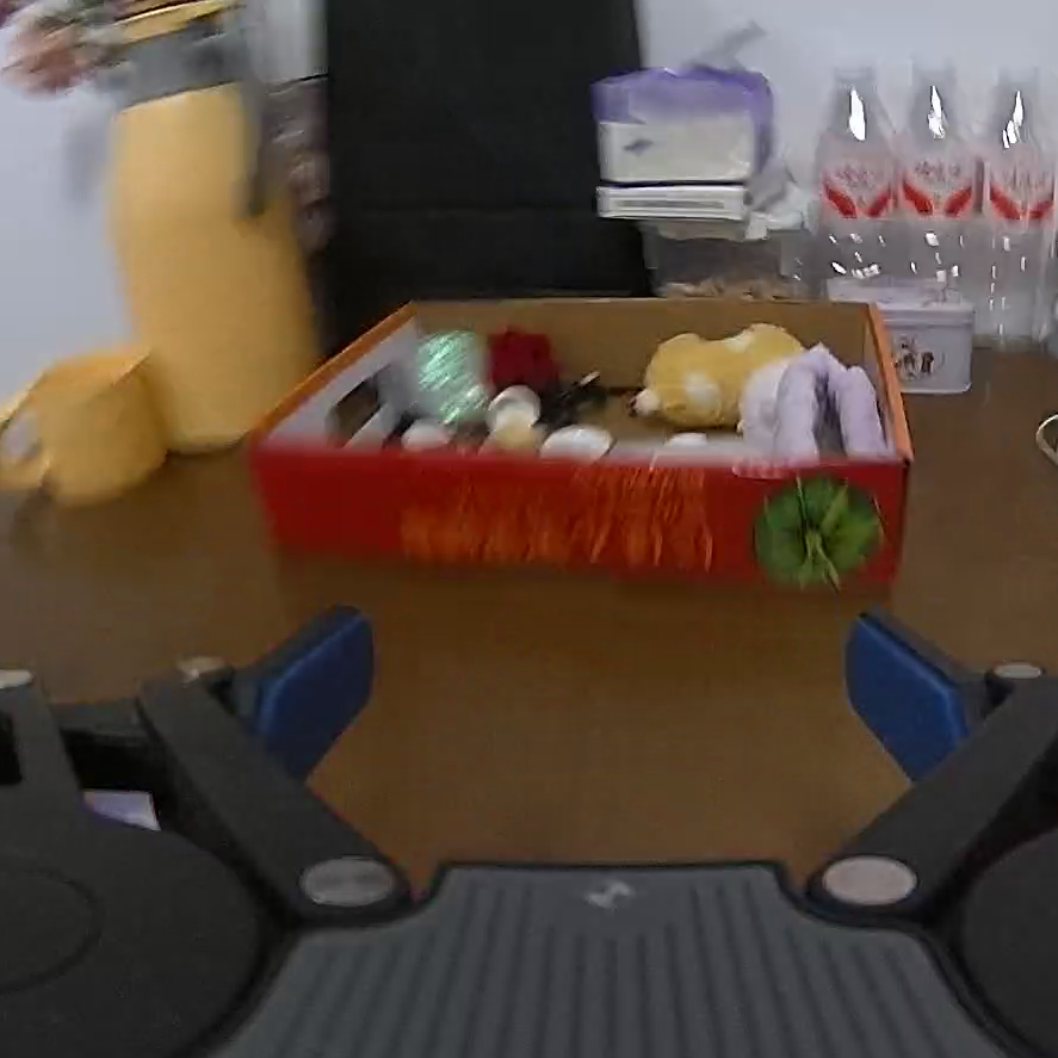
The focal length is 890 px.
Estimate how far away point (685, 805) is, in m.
0.29
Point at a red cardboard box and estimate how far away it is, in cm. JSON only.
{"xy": [334, 480], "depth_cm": 42.5}
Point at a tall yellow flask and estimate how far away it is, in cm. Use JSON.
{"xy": [215, 286], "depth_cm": 55.5}
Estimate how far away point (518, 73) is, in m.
0.60
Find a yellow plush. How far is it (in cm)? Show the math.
Pixel: (692, 383)
Edges: (713, 340), (725, 426)
Size in the image = √((725 - 713)² + (426 - 340)²) = 87 px
Physical size ≈ 5.3 cm
Depth = focal length × physical size / size in the image = 890 × 5.3 / 87 = 54.2 cm
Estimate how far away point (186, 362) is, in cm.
56.7
